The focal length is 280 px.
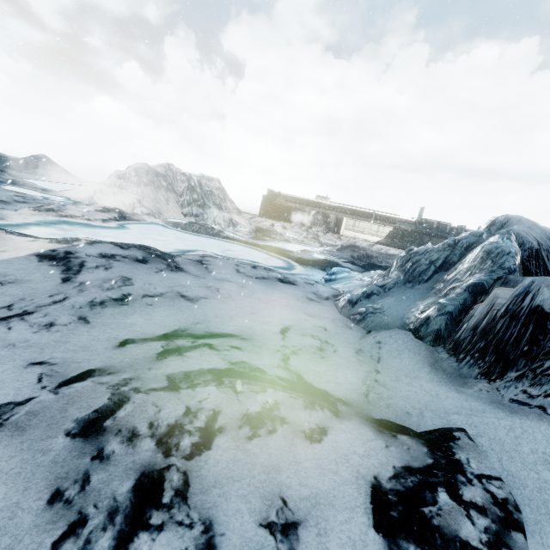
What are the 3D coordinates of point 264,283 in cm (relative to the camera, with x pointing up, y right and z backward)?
(-39, -51, -1300)

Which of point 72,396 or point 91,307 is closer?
point 72,396

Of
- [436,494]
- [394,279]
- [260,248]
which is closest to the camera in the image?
[436,494]

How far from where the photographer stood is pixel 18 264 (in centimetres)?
895

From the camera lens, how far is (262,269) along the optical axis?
1473cm

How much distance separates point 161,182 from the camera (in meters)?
33.0

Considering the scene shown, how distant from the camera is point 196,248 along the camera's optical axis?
1911cm

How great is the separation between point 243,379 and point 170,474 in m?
1.98

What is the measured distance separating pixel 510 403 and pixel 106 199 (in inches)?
1280

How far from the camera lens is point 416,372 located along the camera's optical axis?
6.98m

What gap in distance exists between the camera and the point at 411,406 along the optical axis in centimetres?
546

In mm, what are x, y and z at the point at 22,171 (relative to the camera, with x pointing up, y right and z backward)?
(16133, -39296, -42844)

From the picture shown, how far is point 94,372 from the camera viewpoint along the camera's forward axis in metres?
4.87

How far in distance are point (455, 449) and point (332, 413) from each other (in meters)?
1.93

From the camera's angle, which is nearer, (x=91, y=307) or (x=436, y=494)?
(x=436, y=494)

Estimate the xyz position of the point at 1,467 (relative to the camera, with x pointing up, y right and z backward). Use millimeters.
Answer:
(-2218, -3147, -3162)

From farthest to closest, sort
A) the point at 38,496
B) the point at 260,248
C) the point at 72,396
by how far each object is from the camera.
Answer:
the point at 260,248, the point at 72,396, the point at 38,496

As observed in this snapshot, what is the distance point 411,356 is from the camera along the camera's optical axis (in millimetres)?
7645

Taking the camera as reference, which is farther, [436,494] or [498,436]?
[498,436]

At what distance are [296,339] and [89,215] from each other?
20180mm

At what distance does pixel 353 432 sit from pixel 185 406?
2.75 metres

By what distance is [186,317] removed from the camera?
809 centimetres

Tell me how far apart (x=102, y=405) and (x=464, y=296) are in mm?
8941
